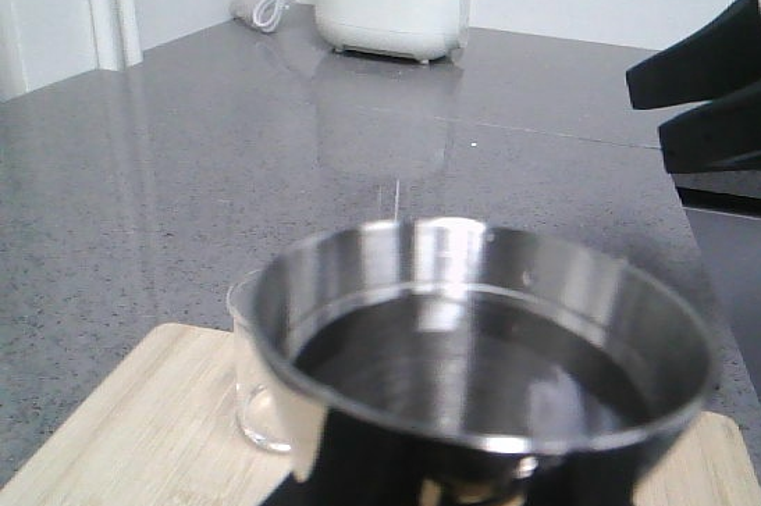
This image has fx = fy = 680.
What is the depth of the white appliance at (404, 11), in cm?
91.7
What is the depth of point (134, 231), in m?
0.450
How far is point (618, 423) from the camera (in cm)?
9.6
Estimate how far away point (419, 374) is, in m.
0.111
